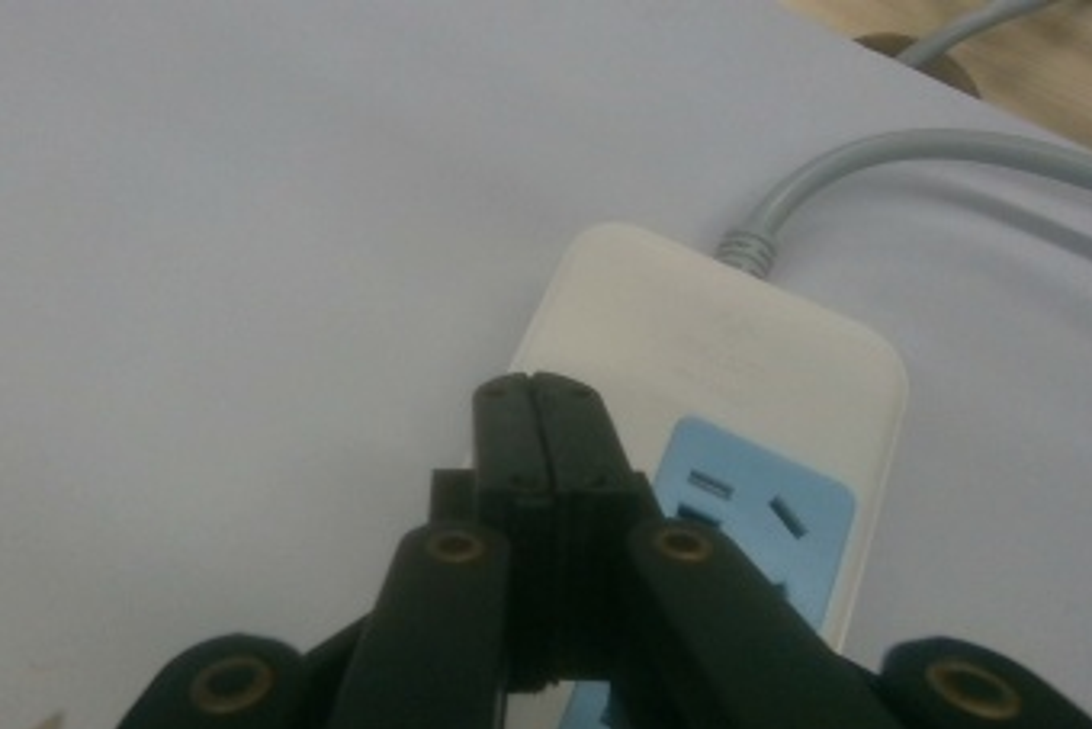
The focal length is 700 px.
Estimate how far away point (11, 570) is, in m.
0.139
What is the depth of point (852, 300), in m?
0.173
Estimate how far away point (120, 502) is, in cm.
14.5
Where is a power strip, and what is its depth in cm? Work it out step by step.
Position in the image: (756, 390)
Edges: (566, 258), (879, 510)
Size in the image = √((879 - 566)² + (510 - 258)²) = 402 px
Physical size ≈ 7.4 cm
Distance = focal length · physical size / size in the image = 700 · 7.4 / 402 = 12.9 cm
